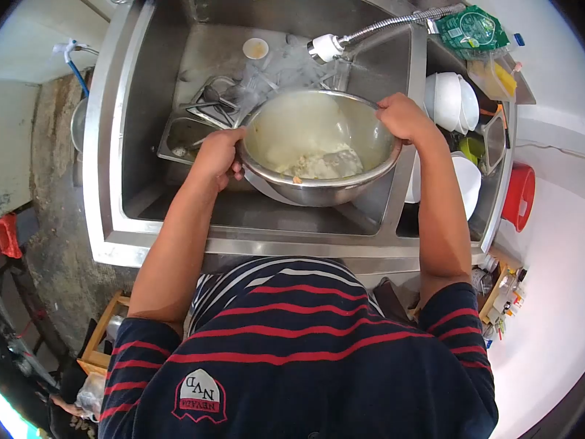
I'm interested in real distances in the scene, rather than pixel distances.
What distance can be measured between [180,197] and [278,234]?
180 mm

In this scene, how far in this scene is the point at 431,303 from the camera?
11.35 inches

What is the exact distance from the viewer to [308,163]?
44.4cm

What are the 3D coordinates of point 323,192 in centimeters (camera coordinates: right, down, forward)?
(5.4, -4.8, 39.4)

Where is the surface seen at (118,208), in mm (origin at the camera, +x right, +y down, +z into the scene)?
(-297, -20, 299)

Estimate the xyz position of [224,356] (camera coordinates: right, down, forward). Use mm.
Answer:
(-61, 125, 171)

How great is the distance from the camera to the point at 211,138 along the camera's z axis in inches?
11.53

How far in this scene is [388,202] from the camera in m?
0.440

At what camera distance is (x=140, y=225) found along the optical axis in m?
0.321

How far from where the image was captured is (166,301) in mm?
256

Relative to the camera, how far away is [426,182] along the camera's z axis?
28.3cm

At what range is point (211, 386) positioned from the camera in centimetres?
14.2

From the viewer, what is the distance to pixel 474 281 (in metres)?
1.420
